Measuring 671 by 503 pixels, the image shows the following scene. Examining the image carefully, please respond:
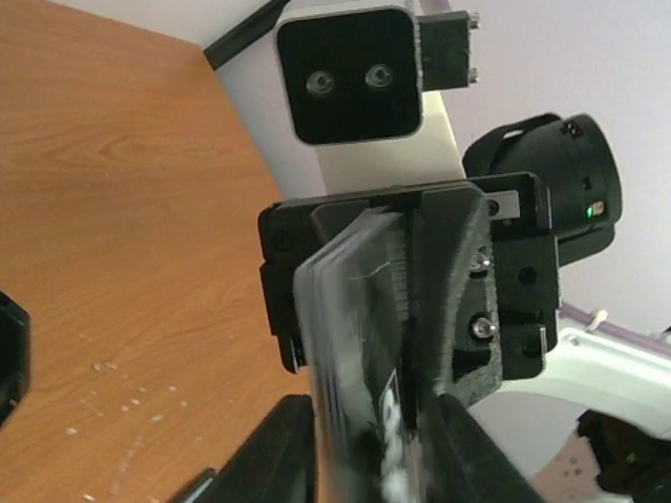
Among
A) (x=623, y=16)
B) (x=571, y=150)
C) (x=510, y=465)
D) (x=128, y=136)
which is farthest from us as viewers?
(x=623, y=16)

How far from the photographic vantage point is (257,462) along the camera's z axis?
7.0 centimetres

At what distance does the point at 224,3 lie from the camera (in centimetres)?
82.0

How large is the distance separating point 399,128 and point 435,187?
0.072 ft

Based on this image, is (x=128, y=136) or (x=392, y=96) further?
(x=128, y=136)

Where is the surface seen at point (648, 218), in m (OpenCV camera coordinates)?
(0.460, -0.048, 0.793)

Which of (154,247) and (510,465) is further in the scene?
(154,247)

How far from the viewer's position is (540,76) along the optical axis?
80.9 centimetres

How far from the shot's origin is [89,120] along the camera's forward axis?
580 mm

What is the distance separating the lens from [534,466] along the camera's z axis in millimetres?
919

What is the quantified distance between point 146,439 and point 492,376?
0.37 m

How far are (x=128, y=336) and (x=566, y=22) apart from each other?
28.42 inches

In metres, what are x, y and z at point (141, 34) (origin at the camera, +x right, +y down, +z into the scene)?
(-0.265, -0.297, 0.759)

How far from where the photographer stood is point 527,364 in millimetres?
185

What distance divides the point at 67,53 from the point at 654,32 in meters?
0.76

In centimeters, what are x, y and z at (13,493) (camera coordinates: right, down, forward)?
(-19.8, 14.9, 35.5)

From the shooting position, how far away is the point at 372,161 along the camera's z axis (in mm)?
204

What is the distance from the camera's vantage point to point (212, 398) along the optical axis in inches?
21.63

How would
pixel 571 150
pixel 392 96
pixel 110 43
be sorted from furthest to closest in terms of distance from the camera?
1. pixel 110 43
2. pixel 571 150
3. pixel 392 96

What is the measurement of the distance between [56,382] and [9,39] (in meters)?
0.34

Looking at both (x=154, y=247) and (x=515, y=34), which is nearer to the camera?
(x=154, y=247)

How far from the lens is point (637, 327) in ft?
2.69

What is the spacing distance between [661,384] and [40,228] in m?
0.48
